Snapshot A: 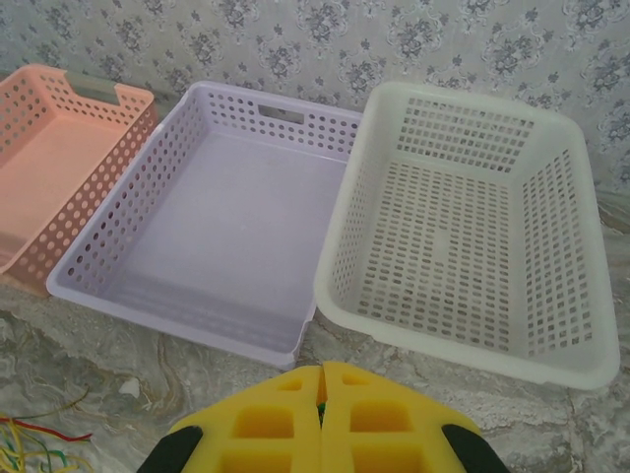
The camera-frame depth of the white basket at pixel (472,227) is 50.6 centimetres.
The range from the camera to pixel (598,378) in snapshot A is 30.6 centimetres.
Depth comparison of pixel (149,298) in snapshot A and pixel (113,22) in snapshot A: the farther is pixel (113,22) in snapshot A.
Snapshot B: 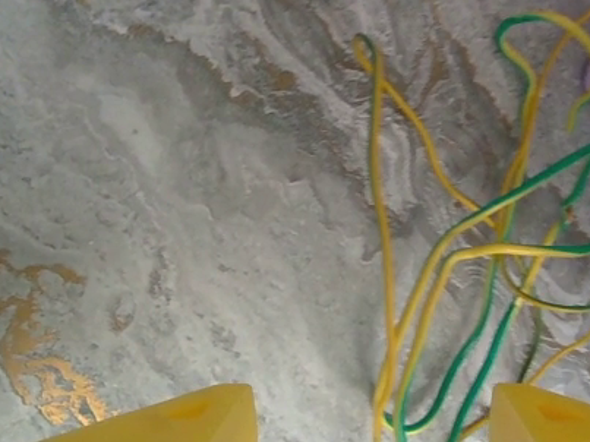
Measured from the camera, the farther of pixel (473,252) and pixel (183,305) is pixel (473,252).
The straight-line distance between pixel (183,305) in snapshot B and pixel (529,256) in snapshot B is 12.0 centimetres.
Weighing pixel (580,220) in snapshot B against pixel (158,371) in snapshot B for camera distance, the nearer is pixel (158,371) in snapshot B.
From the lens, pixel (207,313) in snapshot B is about 13.3 centimetres away.
